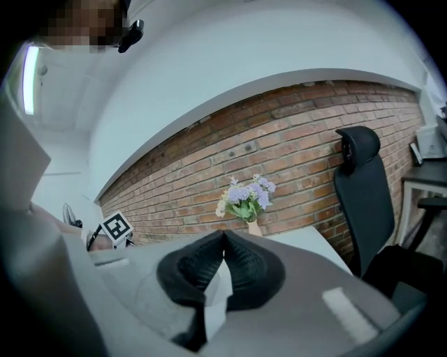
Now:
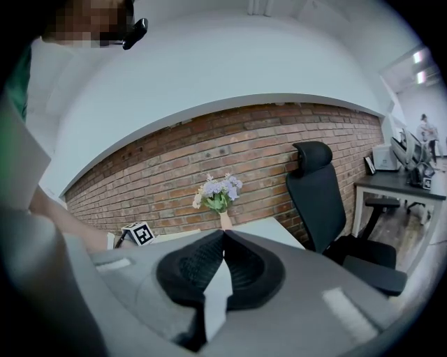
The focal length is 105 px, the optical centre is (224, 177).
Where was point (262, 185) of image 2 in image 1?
[301, 187]
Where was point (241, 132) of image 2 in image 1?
[269, 122]
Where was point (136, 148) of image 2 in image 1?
[158, 153]
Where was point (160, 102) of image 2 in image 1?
[173, 103]
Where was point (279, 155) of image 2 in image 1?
[319, 147]
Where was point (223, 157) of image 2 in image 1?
[250, 155]
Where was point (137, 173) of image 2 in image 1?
[161, 178]
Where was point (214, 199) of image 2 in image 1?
[241, 207]
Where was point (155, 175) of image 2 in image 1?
[178, 180]
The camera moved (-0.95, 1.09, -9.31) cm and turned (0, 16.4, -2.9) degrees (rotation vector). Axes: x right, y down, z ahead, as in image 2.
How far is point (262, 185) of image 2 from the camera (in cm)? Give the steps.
Same point in image 1: (301, 187)
Lens distortion: too large to triangulate
Estimated depth ≈ 59.4 cm
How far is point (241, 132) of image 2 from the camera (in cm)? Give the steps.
Same point in image 1: (269, 122)
Lens distortion: too large to triangulate
Estimated depth ≈ 58.5 cm
